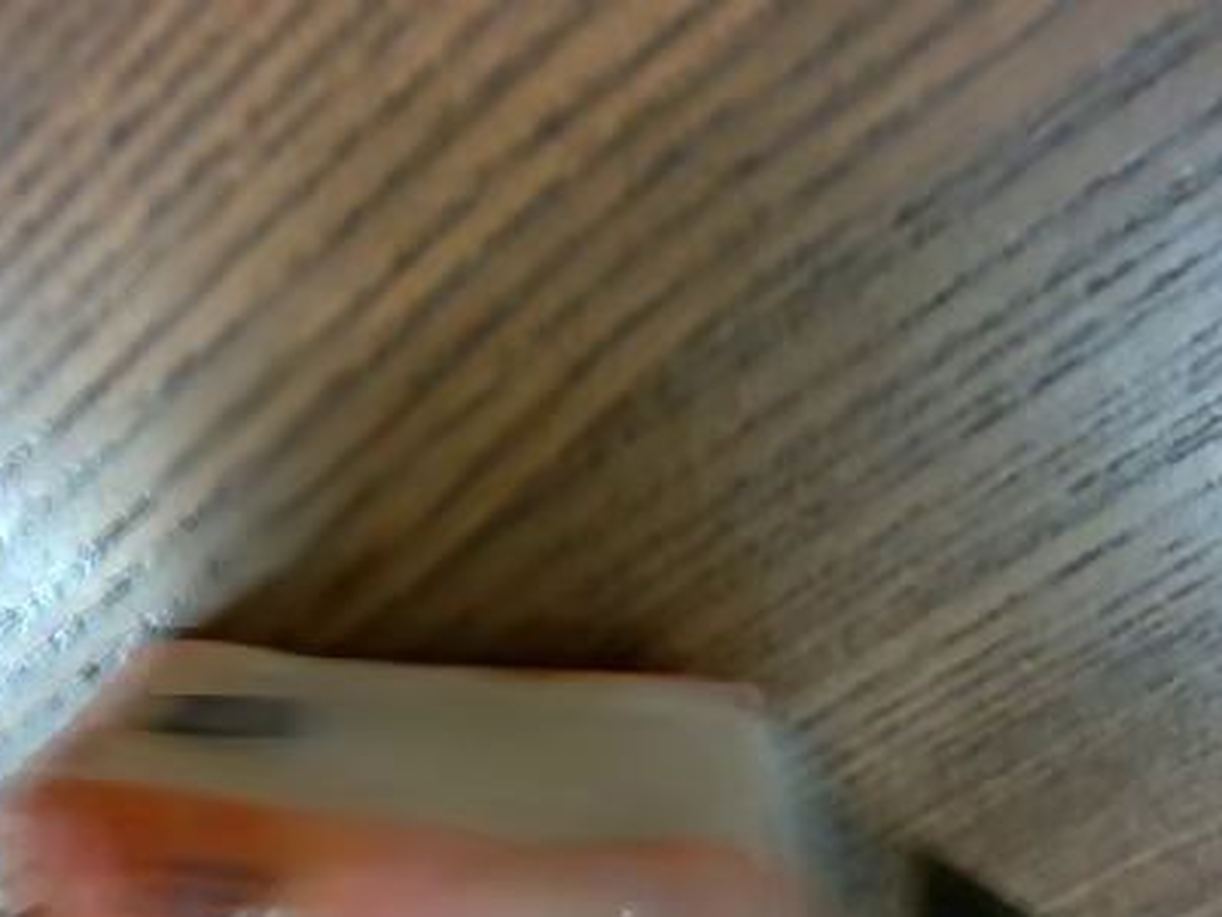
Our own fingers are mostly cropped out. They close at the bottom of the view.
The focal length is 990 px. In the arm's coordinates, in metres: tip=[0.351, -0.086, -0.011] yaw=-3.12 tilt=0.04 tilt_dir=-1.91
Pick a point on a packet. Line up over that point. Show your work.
Packet: pixel (419, 885)
Going straight down, the gripper lands at: (528, 879)
Gap right in the picture ≈ -0.008 m
Gap up in the picture ≈ 0.022 m
Picture right, in the arm's axes = (cos(yaw), sin(yaw)) = (cos(-3.12), sin(-3.12)) = (-1.000, -0.022)
Picture up, in the arm's axes = (-sin(yaw), cos(yaw)) = (0.022, -1.000)
Move = gap right × picture right + gap up × picture up = -0.008 × (-1.000, -0.022) + 0.022 × (0.022, -1.000) = (0.008, -0.022) m
Goal = tip + move = (0.351, -0.086) + (0.008, -0.022) = (0.359, -0.108) m
Distance to move = √(0.008² + (-0.022)²) = 0.023 m
Lined up to begin with (within 0.02 m)? 0.023 ≥ 0.02, so no
